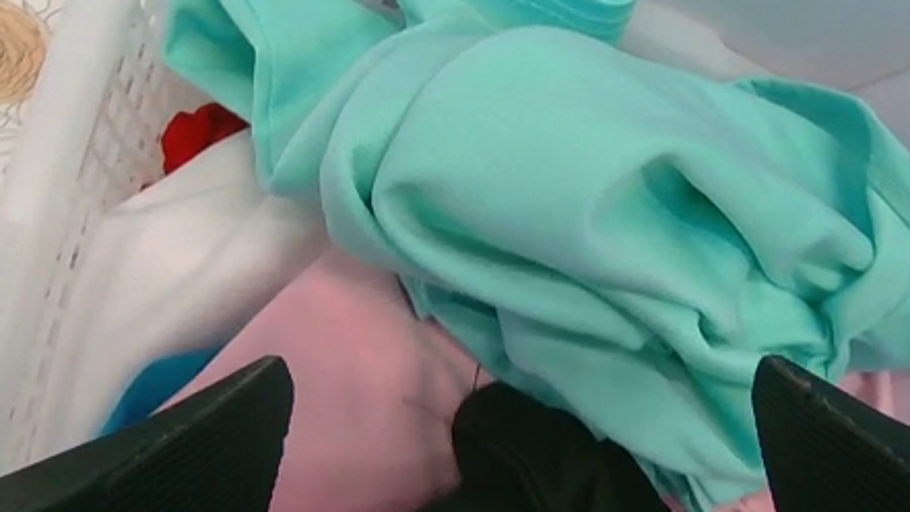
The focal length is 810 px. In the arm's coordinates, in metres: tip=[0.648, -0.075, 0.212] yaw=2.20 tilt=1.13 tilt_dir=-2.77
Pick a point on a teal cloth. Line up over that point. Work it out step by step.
Teal cloth: at (624, 228)
Where the gripper would land: (393, 388)
Offset right in the picture ~ 0.037 m
Offset up in the picture ~ 0.035 m
Picture right, in the arm's axes = (cos(yaw), sin(yaw)) = (cos(2.20), sin(2.20)) = (-0.589, 0.808)
Picture up, in the arm's axes = (-sin(yaw), cos(yaw)) = (-0.808, -0.589)
Move = offset right * picture right + offset up * picture up = 0.037 * (-0.589, 0.808) + 0.035 * (-0.808, -0.589) = (-0.050, 0.009) m
Target = tip + move = (0.648, -0.075) + (-0.050, 0.009) = (0.598, -0.066) m
Length of the move = sqrt((-0.050)**2 + 0.009**2) = 0.051 m
Lined up to begin with (within 0.02 m)? 0.051 >= 0.02, so no
